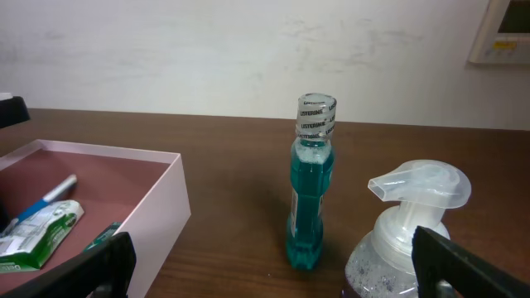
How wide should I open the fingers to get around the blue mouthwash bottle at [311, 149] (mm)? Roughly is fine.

Roughly 32 millimetres.

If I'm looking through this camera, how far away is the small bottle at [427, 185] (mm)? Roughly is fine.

Roughly 138 millimetres from the viewpoint.

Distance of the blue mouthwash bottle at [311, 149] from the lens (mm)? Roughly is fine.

Close to 217 millimetres.

